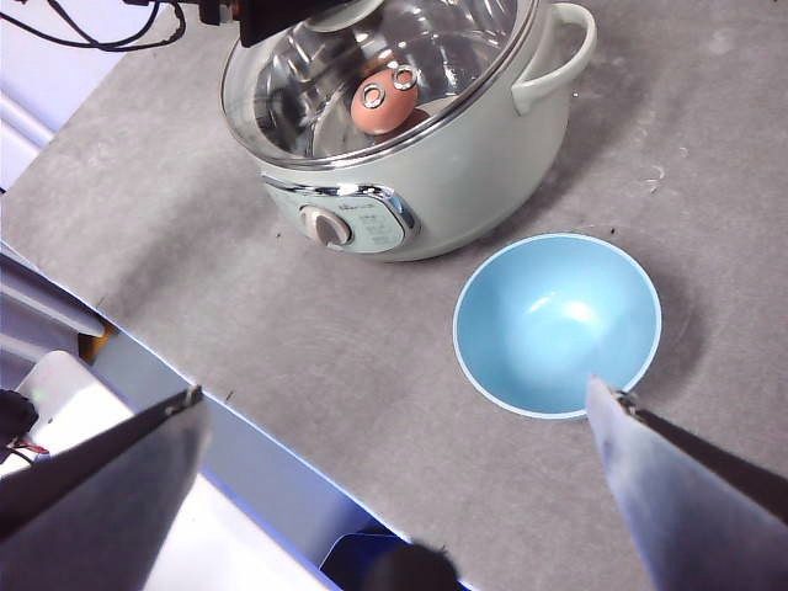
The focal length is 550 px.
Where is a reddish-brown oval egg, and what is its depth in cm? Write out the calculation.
Pixel: (382, 107)
Edge pixels: (359, 87), (406, 120)
Apparent span = sqrt((406 - 359)^2 + (120 - 87)^2) = 57 px
Real span: about 4.4 cm
Distance from the camera = focal length * real span / apparent span = 550 * 4.4 / 57 = 42.5 cm
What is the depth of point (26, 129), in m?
1.311
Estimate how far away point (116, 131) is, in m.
0.729
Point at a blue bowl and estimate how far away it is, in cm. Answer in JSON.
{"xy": [559, 308], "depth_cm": 37.9}
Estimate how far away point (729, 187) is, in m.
0.386
